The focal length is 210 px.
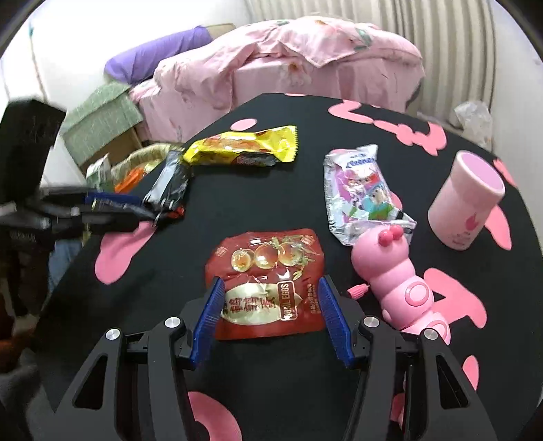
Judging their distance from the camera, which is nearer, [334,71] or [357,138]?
[357,138]

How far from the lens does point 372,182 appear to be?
160mm

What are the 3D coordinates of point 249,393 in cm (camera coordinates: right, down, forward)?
(-1.2, 9.4, 8.7)

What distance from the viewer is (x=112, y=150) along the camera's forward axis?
149.8cm

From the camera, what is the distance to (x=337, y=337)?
0.250 feet

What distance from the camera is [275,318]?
0.11 m

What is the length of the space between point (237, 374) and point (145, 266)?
0.11 m

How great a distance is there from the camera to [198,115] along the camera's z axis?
0.82 meters

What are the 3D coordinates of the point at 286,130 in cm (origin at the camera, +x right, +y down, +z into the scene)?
(1.8, -10.4, 23.0)

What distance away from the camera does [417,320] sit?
0.270ft

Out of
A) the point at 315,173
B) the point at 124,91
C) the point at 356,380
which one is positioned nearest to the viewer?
the point at 356,380

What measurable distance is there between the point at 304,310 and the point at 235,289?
4.2 cm

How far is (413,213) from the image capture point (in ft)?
0.51

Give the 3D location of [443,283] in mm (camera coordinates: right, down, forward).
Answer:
(125, 44, 112)

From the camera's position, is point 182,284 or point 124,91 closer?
point 182,284

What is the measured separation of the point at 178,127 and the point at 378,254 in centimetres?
121.1

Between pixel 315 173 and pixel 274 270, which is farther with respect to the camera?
pixel 315 173

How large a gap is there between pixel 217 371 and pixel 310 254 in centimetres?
9.3

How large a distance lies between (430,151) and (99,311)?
40.5 centimetres

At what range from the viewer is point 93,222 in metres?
0.11

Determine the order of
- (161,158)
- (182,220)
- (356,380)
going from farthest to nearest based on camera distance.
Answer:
1. (161,158)
2. (182,220)
3. (356,380)

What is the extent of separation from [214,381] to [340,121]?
12.83 inches

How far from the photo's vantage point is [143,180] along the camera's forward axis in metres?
0.24
